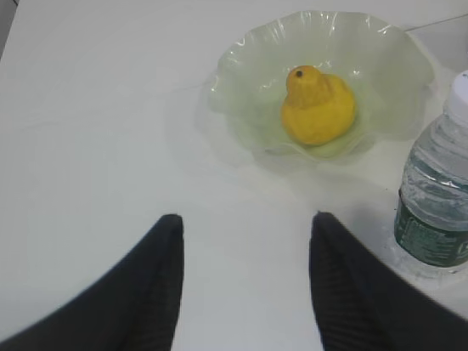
The bottle lies ahead of the gripper tips, along the gripper axis, by 12.0 centimetres.
The fingertips would draw even with the pale green plate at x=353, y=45 after a forward move of 38.5 centimetres.
With respect to the gripper tips, the lateral displacement of the pale green plate is 12.8 centimetres to the right.
The TCP must translate sideways to align with the bottle, by 12.4 centimetres to the right.
